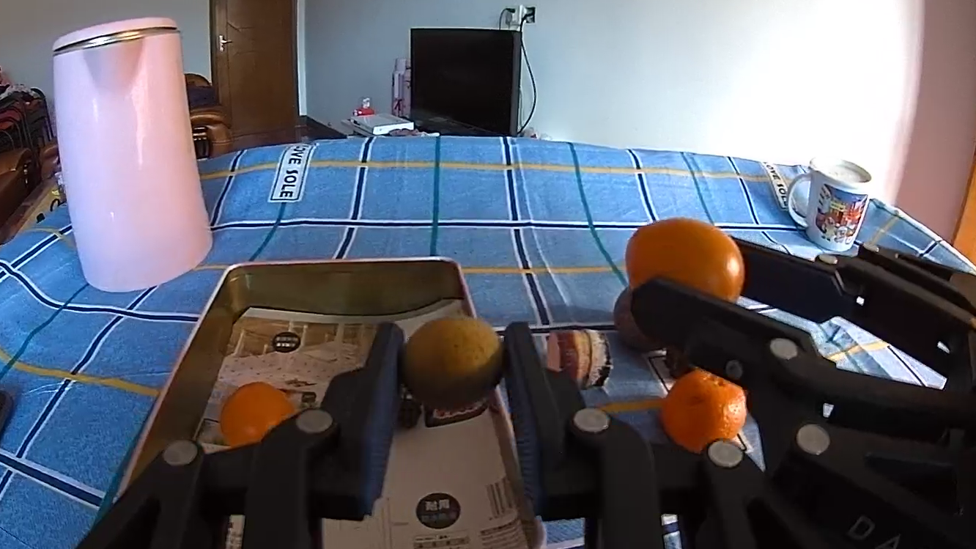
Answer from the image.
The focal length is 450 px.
which is deeper the dull yellow-green fruit at (450, 364) or the blue cloth at (536, 222)
Answer in a sentence.
The blue cloth is the more distant one.
Planning a pinch grasp: is the dull yellow-green fruit at (450, 364) narrower than the 0.04 metres finger gap? (yes/no)
yes
